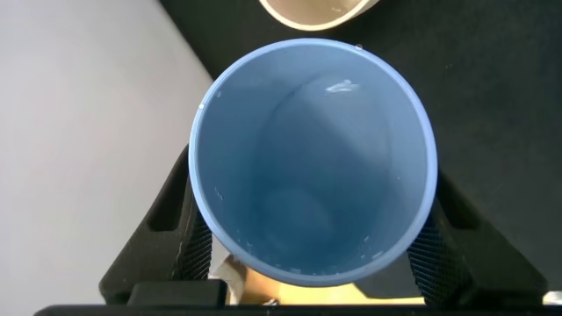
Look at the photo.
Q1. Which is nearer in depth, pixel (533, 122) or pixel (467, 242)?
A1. pixel (467, 242)

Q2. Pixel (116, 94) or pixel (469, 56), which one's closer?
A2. pixel (469, 56)

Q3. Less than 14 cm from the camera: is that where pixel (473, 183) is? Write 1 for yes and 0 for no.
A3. 0

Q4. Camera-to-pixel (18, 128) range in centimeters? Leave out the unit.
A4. 21.8

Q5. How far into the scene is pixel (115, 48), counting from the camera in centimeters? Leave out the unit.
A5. 28.1

